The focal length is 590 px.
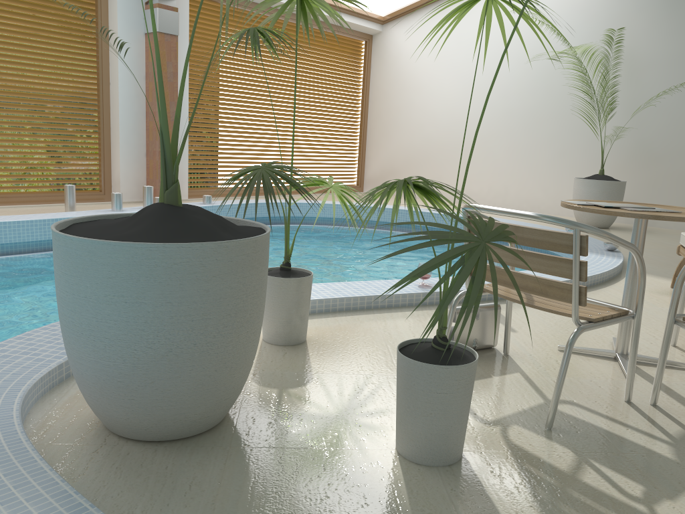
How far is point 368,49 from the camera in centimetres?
1137

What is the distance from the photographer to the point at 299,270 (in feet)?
9.49

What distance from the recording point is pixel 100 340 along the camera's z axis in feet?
5.39

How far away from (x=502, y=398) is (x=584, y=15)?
8.30 meters

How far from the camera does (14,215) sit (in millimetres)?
5708

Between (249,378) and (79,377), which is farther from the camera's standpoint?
(249,378)

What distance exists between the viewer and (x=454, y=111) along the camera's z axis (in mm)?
10418

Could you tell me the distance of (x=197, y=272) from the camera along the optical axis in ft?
5.35

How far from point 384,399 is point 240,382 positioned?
1.97 feet

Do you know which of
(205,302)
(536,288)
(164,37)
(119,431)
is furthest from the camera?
(164,37)

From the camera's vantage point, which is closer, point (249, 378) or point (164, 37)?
point (249, 378)

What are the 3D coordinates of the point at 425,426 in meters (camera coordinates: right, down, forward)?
(0.24, 0.50, 1.74)

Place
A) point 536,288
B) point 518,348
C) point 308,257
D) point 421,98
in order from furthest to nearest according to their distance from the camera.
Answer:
point 421,98 → point 308,257 → point 518,348 → point 536,288

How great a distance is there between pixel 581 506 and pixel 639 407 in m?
0.84

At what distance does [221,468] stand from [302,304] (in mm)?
1113

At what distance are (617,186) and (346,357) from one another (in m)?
6.41

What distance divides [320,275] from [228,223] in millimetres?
3467

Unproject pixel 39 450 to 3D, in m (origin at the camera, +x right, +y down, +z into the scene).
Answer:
(-0.89, 0.57, 1.74)

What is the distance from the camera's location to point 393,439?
1925 millimetres

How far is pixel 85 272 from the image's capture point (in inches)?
63.5

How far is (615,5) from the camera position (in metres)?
8.53

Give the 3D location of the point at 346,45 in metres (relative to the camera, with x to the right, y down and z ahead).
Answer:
(0.07, -4.02, 11.26)
